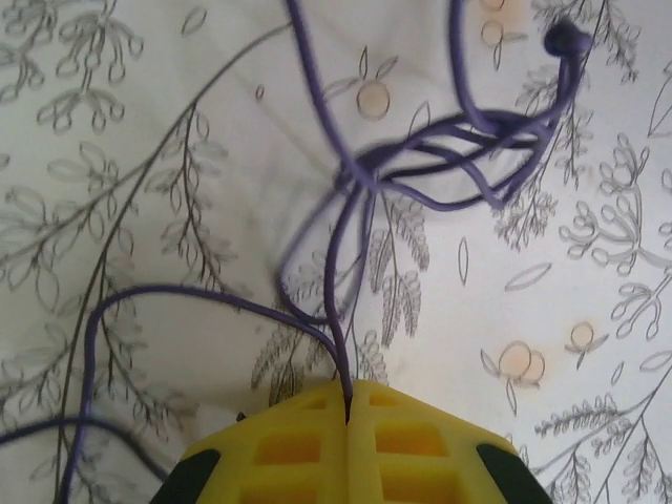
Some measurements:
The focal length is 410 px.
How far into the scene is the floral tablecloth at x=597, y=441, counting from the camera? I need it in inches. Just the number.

4.3

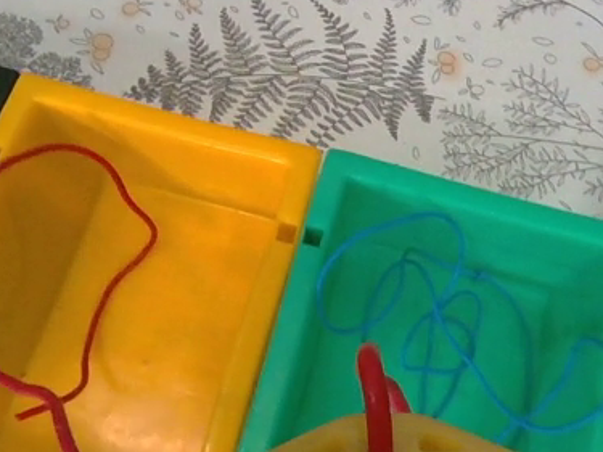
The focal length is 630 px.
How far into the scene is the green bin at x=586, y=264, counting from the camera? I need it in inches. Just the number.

9.3

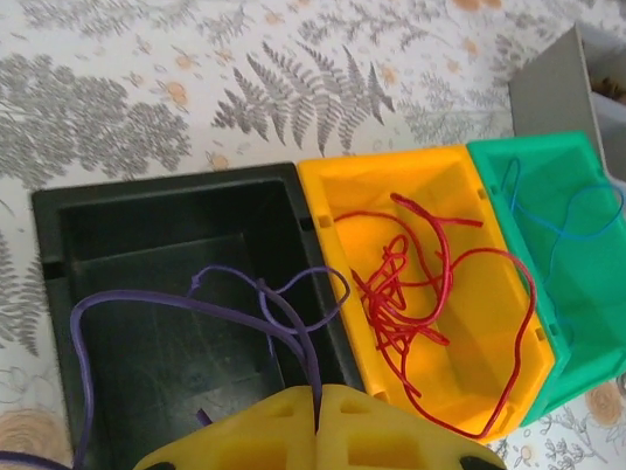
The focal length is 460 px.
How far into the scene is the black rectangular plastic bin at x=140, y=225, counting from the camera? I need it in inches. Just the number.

8.8

